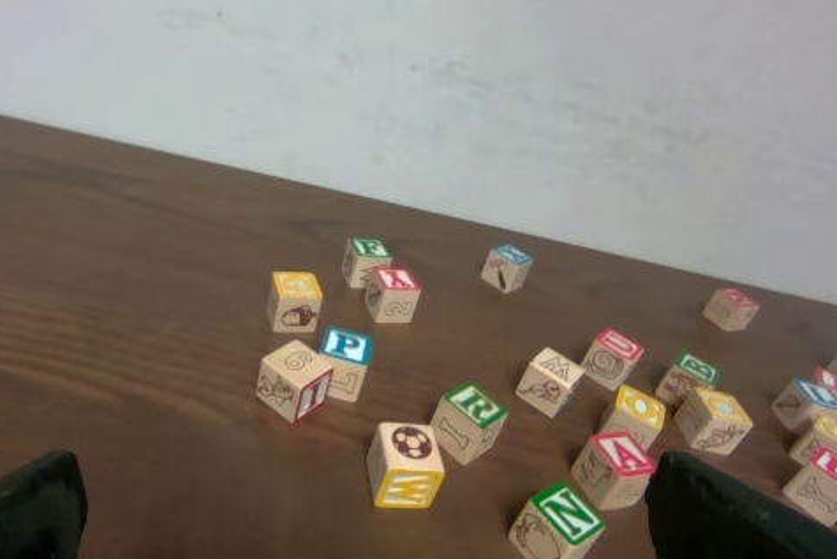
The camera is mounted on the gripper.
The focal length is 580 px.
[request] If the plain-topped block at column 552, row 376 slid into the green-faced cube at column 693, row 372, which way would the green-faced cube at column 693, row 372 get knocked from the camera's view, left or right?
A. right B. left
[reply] A
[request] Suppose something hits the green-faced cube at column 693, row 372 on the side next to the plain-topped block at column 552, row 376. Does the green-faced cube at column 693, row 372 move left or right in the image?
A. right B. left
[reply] A
